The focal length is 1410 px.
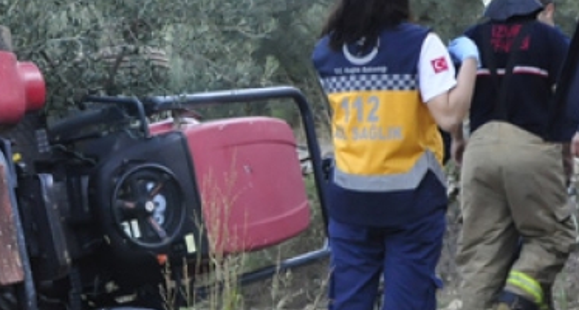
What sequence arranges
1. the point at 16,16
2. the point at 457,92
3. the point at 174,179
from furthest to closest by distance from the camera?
the point at 16,16 > the point at 174,179 > the point at 457,92

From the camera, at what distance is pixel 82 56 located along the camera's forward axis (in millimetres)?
7720

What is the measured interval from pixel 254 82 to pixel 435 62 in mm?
5178

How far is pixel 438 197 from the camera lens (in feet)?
17.7

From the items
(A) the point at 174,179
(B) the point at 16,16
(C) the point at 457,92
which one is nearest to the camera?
(C) the point at 457,92

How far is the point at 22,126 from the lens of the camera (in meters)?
6.27

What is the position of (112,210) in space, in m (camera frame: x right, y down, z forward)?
(-0.80, 0.25, 6.34)

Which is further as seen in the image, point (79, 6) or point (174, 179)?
point (79, 6)

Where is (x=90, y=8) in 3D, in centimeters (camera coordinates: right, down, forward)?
(-117, -86, 826)

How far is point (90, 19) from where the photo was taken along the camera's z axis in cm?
818

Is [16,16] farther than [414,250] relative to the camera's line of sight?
Yes

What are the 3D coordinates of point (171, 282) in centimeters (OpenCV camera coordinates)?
(-52, 56, 612)

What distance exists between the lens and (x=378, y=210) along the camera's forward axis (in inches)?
211

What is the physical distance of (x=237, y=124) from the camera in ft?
22.3

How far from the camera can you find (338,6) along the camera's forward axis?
5470 millimetres

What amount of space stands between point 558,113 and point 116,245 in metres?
2.06

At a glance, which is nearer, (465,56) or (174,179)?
(465,56)

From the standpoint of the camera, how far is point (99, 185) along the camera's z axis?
6406 millimetres

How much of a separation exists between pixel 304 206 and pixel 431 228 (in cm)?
181

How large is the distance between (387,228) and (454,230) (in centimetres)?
585

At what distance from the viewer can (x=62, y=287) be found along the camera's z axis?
645cm

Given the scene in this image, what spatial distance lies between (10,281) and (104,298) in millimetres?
1572

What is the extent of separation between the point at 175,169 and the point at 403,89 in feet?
5.03
